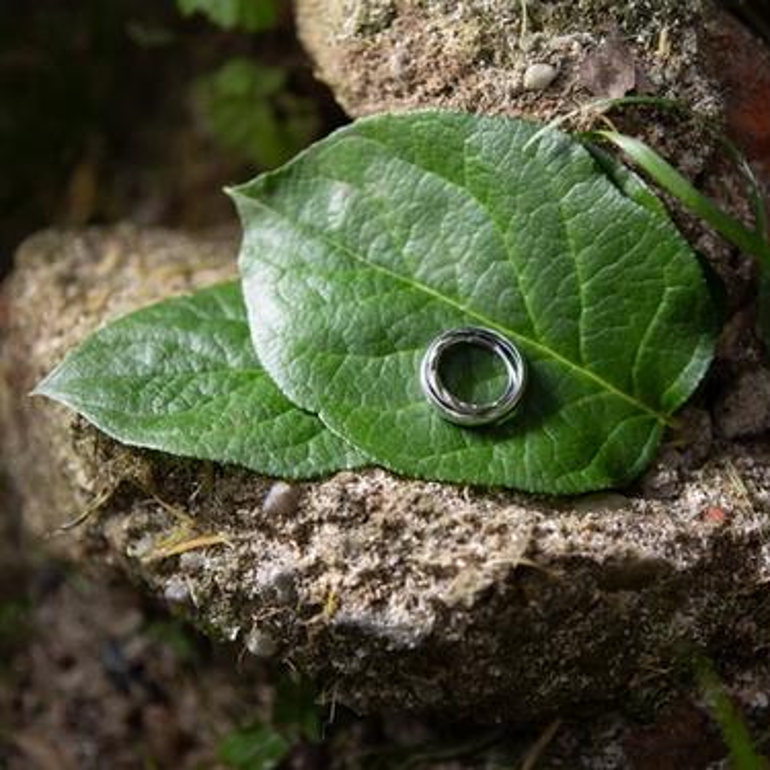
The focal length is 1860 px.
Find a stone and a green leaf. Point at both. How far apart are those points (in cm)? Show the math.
Stone: at (754, 403), depth ≈ 40.4 cm
Green leaf: at (481, 265), depth ≈ 39.3 cm
Offset in the image plane ≈ 6.6 cm
Depth offset = 40.4 - 39.3 = 1.1 cm
Distance = √(offset in the image plane² + depth offset²) = √(6.6² + 1.1²) = 6.7 cm
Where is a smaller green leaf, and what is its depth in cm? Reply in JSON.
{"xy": [194, 391], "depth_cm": 39.8}
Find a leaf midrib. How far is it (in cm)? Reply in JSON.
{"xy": [458, 306], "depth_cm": 39.3}
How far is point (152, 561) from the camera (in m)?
0.403
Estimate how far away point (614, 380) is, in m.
0.393
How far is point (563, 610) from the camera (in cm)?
37.8
